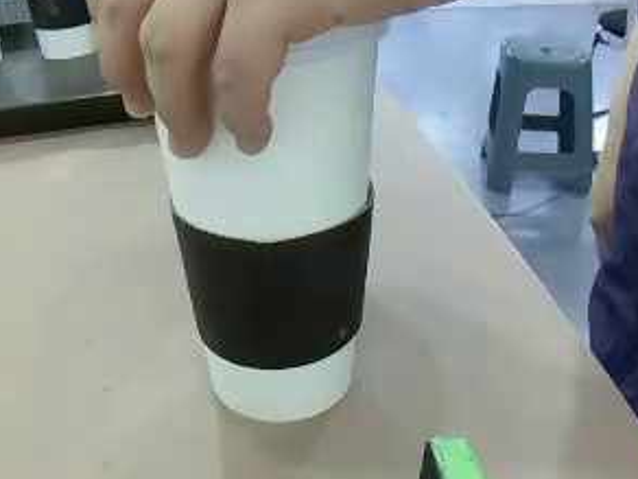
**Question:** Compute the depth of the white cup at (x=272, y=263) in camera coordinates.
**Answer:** 0.269 meters

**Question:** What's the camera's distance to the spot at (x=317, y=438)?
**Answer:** 0.306 meters

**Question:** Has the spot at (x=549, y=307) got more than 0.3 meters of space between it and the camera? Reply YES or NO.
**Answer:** YES

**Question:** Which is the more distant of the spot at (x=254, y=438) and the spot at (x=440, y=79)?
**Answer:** the spot at (x=440, y=79)

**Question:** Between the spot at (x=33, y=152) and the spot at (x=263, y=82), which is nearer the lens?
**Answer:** the spot at (x=263, y=82)

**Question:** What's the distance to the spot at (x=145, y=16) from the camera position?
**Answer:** 0.226 meters

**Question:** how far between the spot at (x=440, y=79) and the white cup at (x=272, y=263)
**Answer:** 3.110 meters

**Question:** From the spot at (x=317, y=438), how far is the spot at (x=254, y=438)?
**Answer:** 0.025 meters

